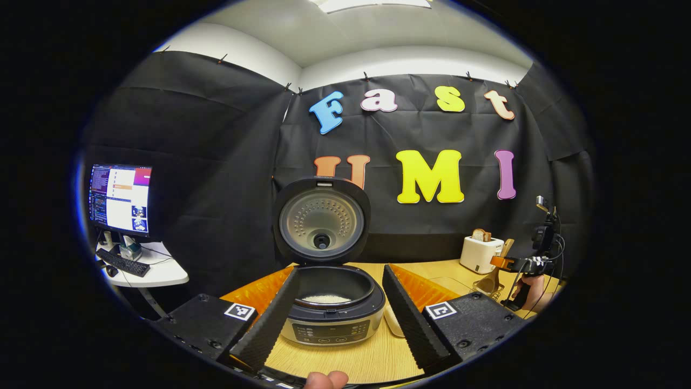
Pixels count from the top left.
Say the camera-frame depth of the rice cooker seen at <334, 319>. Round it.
The rice cooker seen at <334, 319> lies at roughly 0.18 m from the camera.
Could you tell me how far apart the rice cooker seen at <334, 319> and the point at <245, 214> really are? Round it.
The real-world distance between the rice cooker seen at <334, 319> and the point at <245, 214> is approximately 0.86 m.
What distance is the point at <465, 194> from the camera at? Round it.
Measured from the camera, the point at <465, 194> is 0.66 m away.
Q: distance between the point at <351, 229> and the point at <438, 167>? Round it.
distance from the point at <351, 229> to the point at <438, 167> is roughly 0.59 m
